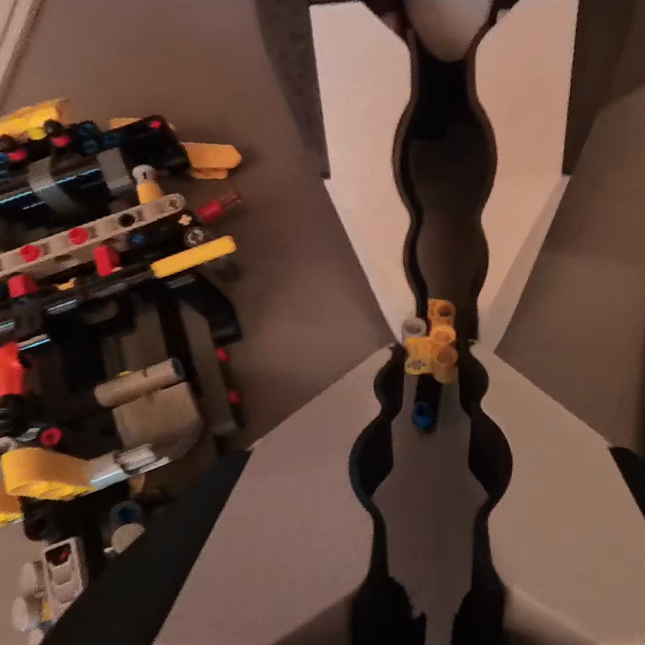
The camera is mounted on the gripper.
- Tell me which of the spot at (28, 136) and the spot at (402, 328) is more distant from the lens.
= spot at (28, 136)
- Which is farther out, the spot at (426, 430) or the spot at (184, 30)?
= spot at (184, 30)
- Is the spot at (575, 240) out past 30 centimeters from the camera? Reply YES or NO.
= NO
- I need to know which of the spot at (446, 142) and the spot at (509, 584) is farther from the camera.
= spot at (446, 142)
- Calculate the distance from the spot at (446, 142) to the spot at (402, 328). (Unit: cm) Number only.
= 9.8
